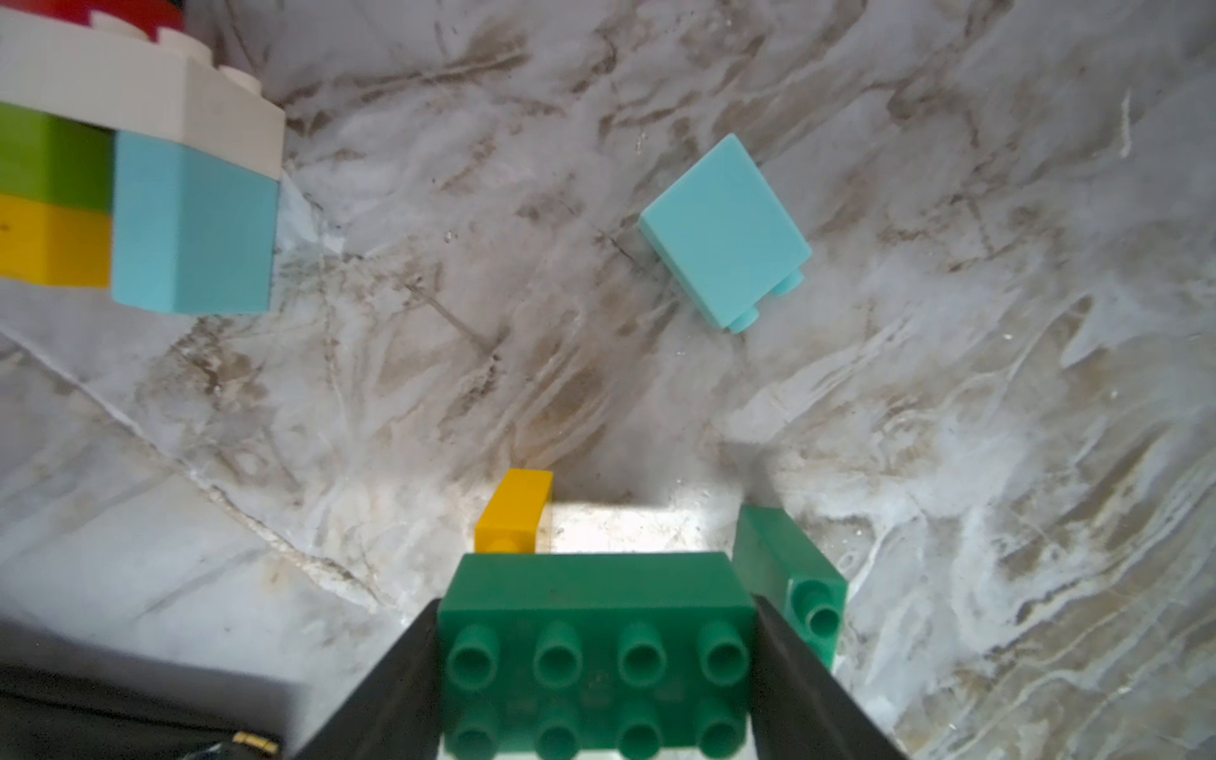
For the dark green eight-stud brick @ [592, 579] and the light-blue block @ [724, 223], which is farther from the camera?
the light-blue block
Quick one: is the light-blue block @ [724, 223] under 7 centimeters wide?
yes
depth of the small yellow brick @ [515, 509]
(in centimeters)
approx. 11.6 centimeters
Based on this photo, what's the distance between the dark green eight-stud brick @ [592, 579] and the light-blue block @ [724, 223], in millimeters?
approx. 91 millimeters
